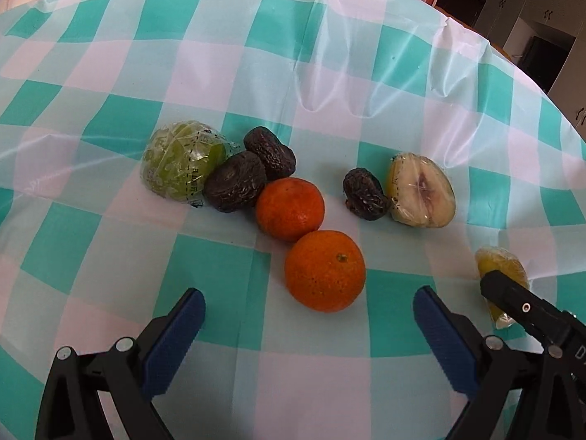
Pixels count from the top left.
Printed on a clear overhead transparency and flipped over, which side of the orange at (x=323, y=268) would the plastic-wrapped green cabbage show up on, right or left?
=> right
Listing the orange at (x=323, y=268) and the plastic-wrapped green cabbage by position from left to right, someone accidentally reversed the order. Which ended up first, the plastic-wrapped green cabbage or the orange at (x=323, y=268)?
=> the orange
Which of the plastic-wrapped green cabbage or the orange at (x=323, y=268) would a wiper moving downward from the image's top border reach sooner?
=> the plastic-wrapped green cabbage
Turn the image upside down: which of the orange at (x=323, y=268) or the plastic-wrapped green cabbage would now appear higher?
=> the orange
